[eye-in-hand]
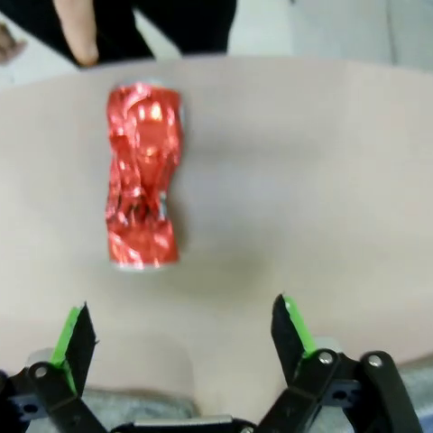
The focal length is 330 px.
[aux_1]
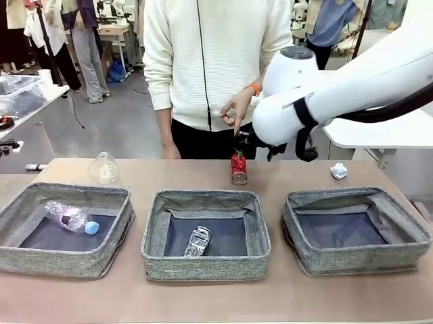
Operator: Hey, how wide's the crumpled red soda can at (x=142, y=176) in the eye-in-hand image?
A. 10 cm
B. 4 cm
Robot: B.
